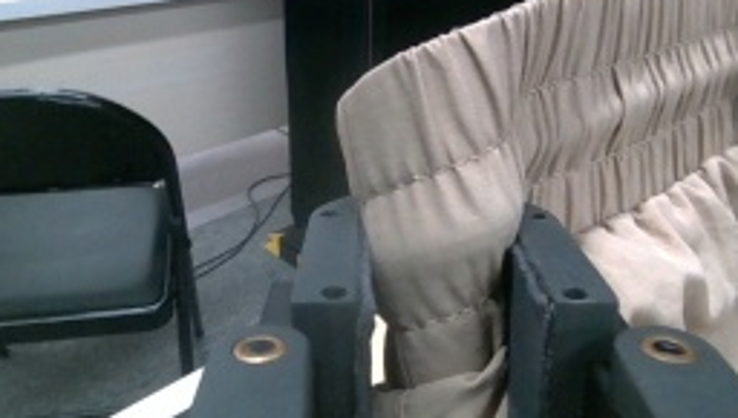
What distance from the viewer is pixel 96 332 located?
0.941 m

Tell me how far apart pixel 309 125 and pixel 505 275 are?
154.3 cm

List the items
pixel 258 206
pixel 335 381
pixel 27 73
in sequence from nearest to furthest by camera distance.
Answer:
pixel 335 381 < pixel 27 73 < pixel 258 206

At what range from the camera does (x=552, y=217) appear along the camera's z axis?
0.338 ft

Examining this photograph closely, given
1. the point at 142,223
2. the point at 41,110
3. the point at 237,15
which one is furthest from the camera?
the point at 237,15

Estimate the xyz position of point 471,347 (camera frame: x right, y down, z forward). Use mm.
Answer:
(16, 22, 97)

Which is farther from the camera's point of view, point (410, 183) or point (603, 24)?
point (603, 24)

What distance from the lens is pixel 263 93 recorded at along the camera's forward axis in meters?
1.868

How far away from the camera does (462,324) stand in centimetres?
9.7

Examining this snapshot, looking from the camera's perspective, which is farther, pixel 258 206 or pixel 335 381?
pixel 258 206

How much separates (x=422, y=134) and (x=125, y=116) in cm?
73.8

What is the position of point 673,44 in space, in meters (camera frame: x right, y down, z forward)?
(0.077, -0.042, 0.159)

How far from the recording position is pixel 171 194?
3.015ft

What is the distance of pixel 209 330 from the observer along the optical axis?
5.027 ft

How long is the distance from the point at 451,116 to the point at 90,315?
3.106ft

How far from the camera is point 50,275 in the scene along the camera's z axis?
38.01 inches

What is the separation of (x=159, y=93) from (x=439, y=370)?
5.375ft

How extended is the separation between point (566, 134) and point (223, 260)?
5.562 feet

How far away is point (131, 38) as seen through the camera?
1.484 m

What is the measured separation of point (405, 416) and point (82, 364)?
4.754 feet

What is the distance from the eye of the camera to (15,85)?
1333 millimetres

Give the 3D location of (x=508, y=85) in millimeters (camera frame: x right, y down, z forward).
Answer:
(24, -21, 107)

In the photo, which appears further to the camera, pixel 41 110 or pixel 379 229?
pixel 41 110
